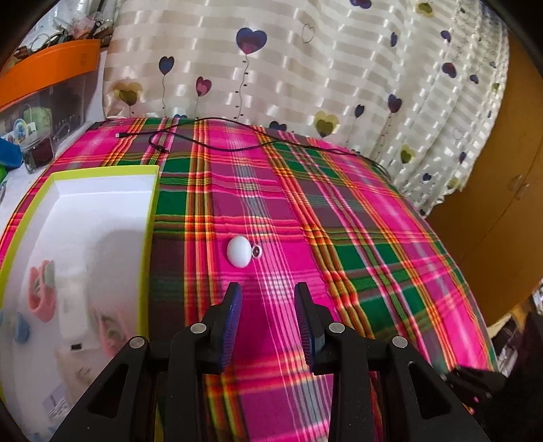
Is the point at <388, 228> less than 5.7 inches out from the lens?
No.
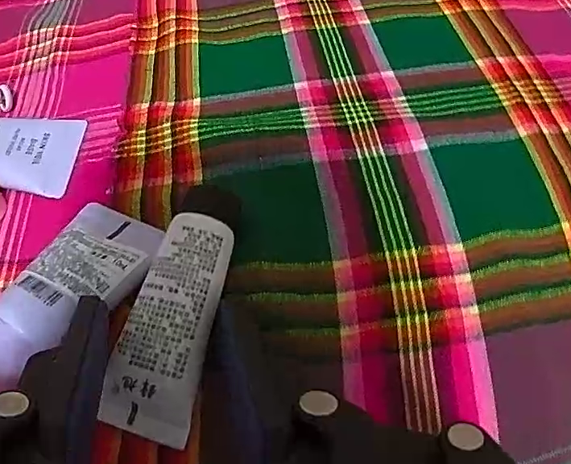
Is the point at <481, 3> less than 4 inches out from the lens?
No.
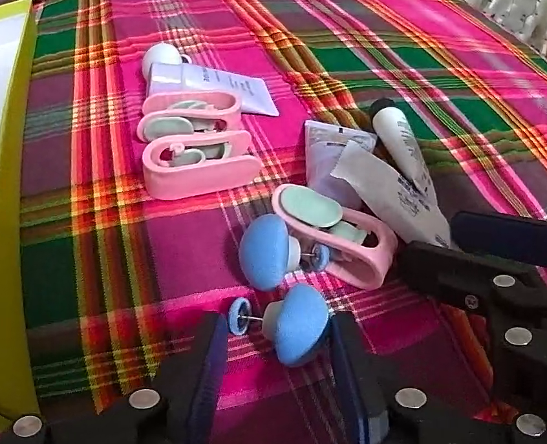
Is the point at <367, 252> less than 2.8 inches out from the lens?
No.
